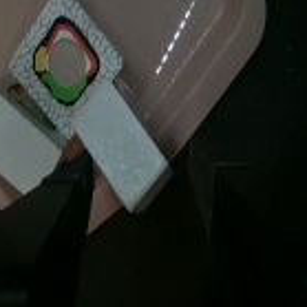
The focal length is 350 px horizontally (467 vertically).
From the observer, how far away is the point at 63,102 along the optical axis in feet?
0.526

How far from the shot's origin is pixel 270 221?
3.55 inches

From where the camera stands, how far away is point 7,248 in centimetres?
8.1

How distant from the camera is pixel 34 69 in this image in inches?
6.19

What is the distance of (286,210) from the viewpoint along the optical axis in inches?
3.66

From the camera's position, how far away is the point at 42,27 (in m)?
0.155

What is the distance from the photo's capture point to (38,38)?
0.511 feet

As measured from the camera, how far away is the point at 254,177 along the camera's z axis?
111 mm

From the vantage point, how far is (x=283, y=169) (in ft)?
0.691
